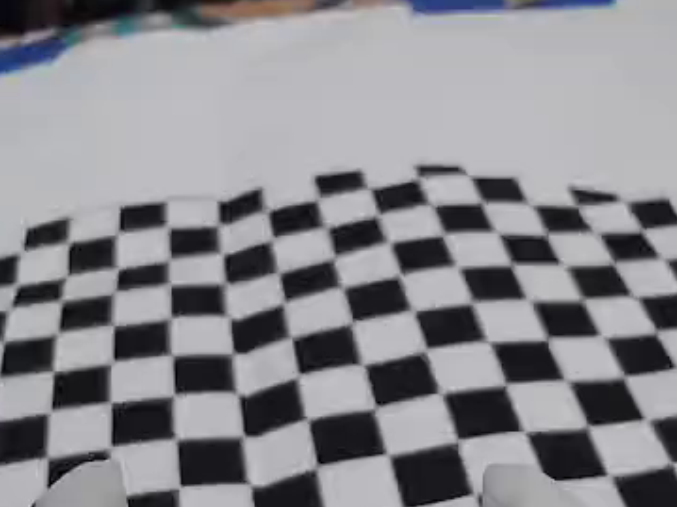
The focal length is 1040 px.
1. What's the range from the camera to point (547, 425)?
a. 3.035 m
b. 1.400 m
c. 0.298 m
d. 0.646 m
c
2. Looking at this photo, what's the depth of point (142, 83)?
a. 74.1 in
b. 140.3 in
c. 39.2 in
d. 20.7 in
d
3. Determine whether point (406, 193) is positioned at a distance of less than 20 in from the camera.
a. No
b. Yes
b
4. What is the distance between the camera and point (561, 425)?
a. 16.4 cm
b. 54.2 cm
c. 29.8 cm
c
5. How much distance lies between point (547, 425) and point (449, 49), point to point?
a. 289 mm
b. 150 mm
a
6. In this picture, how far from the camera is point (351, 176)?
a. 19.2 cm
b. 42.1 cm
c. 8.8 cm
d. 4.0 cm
b
